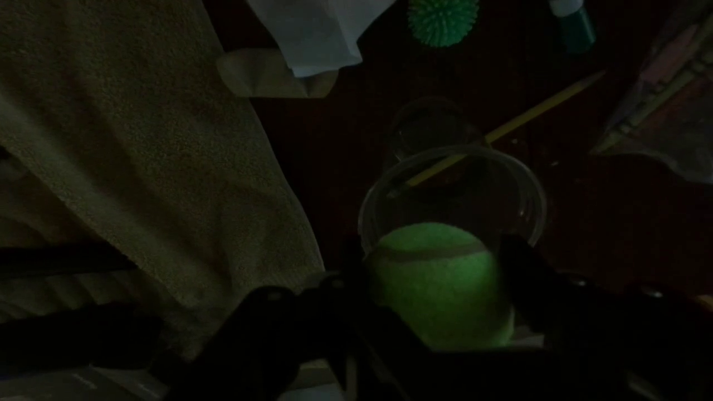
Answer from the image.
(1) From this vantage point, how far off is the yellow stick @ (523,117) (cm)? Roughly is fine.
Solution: The depth of the yellow stick @ (523,117) is 29 centimetres.
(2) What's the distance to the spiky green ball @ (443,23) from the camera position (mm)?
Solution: Measured from the camera, the spiky green ball @ (443,23) is 221 millimetres away.
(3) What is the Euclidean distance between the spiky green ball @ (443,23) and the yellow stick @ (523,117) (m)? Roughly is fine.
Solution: A string stretched from the spiky green ball @ (443,23) to the yellow stick @ (523,117) would measure 0.10 metres.
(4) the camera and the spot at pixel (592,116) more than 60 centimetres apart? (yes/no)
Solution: no
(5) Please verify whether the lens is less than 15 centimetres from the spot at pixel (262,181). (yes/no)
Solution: no
